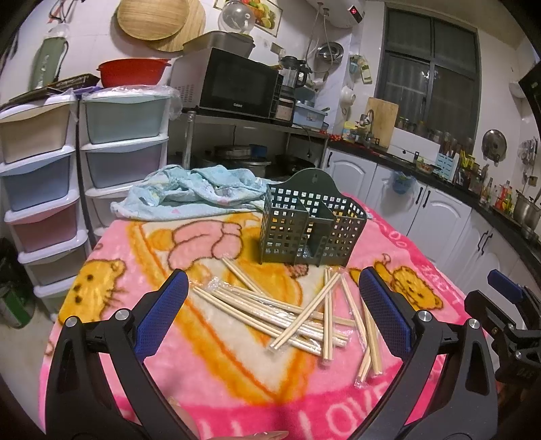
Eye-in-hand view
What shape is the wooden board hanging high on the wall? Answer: Round
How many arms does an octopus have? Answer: Eight
At what distance from the camera does the pink cartoon blanket at (236, 382) appear, in centimeters? Return JSON. Answer: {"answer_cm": 16.3}
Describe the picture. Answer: A gripper's view of a kitchen, where a table with a pink patterned cover holds a dark green plastic basket, a light blue cloth and scattered wooden utensils, with drawers, a microwave and cabinets behind.
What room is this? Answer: A kitchen
